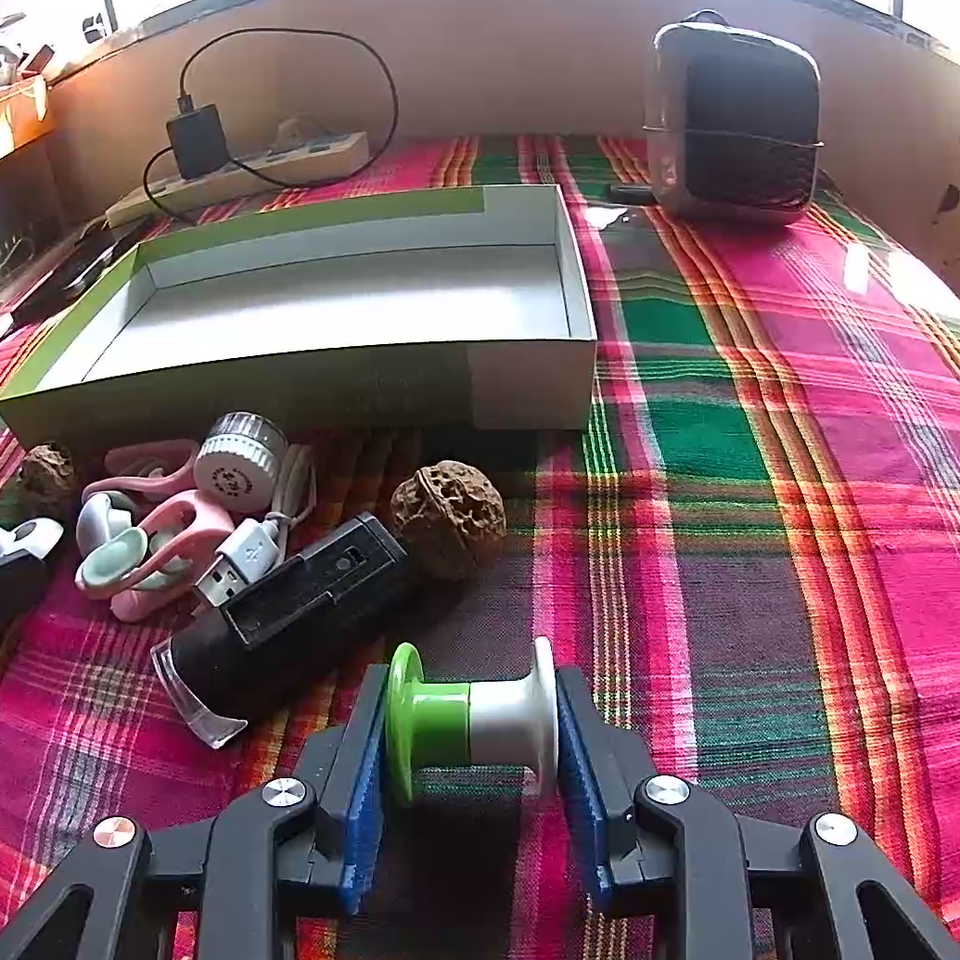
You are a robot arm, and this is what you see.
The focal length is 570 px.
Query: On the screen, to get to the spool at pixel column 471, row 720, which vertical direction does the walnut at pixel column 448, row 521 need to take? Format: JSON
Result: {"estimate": "down"}
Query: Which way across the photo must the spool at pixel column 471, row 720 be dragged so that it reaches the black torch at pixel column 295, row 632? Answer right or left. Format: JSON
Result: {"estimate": "left"}
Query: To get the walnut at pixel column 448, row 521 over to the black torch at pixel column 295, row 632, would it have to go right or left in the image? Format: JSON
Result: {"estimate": "left"}
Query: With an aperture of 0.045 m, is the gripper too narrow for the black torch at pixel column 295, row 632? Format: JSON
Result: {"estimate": false}
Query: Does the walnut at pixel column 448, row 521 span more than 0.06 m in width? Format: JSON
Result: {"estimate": false}
